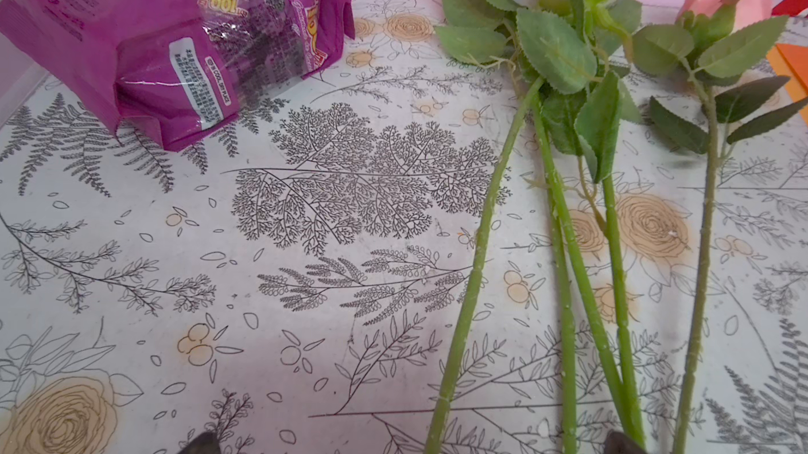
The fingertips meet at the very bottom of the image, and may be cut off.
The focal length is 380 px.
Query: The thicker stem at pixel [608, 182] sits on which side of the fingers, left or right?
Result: right
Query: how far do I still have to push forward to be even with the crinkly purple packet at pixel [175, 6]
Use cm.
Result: 15.5
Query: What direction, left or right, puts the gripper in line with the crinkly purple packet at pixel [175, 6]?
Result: left
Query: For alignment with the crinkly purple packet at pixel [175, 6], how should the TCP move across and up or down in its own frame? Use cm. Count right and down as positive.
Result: (-11.4, -9.6)
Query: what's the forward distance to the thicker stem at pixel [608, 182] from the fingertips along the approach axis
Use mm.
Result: 129
